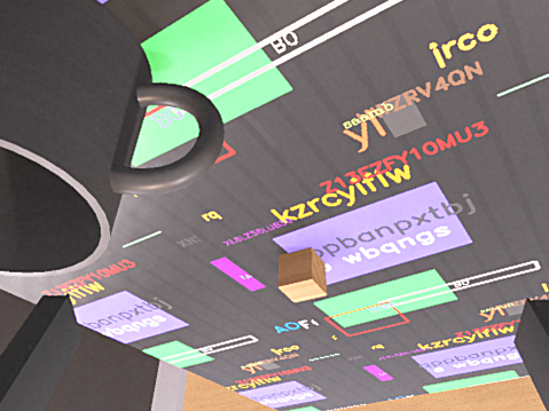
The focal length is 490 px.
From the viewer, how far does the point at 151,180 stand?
6.70 inches

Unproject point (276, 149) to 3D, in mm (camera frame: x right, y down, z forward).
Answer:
(1, -30, 256)

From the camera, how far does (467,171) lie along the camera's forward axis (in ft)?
0.87

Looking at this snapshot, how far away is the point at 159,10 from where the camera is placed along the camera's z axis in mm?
195

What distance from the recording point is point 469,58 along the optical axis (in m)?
0.21

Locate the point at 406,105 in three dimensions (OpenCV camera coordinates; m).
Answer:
(0.063, -0.048, 0.230)

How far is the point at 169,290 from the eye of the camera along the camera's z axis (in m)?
0.38

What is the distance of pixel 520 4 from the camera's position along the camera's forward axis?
0.611 ft

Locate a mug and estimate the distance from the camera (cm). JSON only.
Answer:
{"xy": [48, 109], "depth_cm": 15.5}

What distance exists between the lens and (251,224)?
312 millimetres

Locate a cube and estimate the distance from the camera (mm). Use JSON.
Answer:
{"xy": [302, 275], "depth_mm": 321}

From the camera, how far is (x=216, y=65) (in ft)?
0.71
